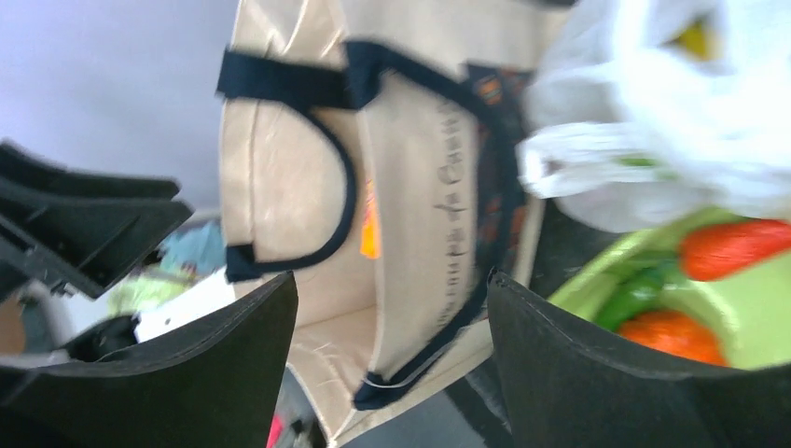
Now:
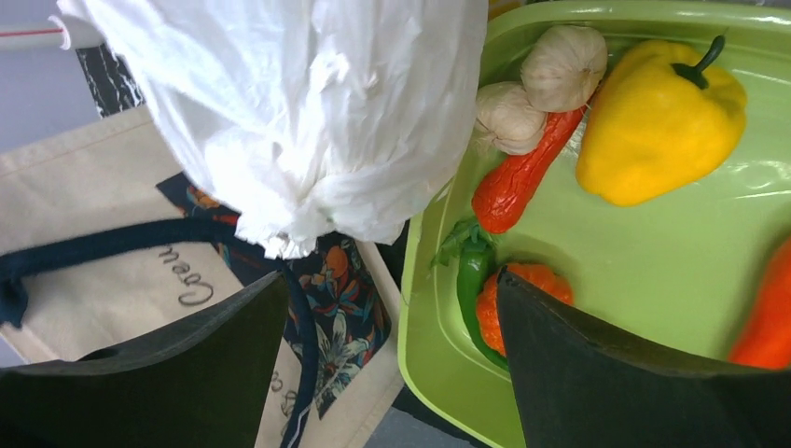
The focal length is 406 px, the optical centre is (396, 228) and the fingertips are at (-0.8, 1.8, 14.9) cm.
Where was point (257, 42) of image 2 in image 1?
out of view
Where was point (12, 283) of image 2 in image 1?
[381, 67]
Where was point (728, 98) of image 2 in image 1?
out of view
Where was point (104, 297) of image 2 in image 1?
[406, 129]
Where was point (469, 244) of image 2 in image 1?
[650, 273]
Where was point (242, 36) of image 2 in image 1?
out of view
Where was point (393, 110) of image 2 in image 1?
out of view
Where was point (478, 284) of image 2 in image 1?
[632, 312]
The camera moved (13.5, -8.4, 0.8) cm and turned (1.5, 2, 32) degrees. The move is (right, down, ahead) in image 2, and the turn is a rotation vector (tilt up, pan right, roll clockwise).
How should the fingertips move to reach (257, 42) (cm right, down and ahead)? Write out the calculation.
In image 1: out of view, so can't triangulate
Depth ≈ 14.3 cm
Right of the camera = (x − centre x) × depth / focal length = (257 − 396) × 14.3 / 406 = -4.9 cm
Down from the camera = (y − centre y) × depth / focal length = (42 − 228) × 14.3 / 406 = -6.6 cm
Offset = (right, down, depth) − fingertips = (-4.9, -6.6, 14.3) − (-0.8, 1.8, 14.9) = (-4.1, -8.4, -0.6) cm
Would closing now pinch that exact spot? no
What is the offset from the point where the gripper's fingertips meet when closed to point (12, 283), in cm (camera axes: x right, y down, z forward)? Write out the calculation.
In image 1: (381, 67)
Lens distortion: small
Corrected for the turn = (381, 67) rotated by (-1.5, -2, -32) degrees = (288, 114)
Shift in x = 288 − 12 = 276 px
Pixels from centre = 288 − 396 = -108 px
Depth = (focal length × move right − pixels from centre × move ahead) / shift = (406 × 13.5 − (-108) × 0.8) / 276 = (5481 − (-86.4)) / 276 = 5567.4 / 276 = 20.2 cm
Right of the camera ≈ -19.4 cm
Down from the camera ≈ 2.8 cm
Offset = (right, down, depth) − fingertips = (-19.4, 2.8, 20.2) − (-0.8, 1.8, 14.9) = (-18.6, 1.0, 5.3) cm
Would closing now pinch that exact spot? no
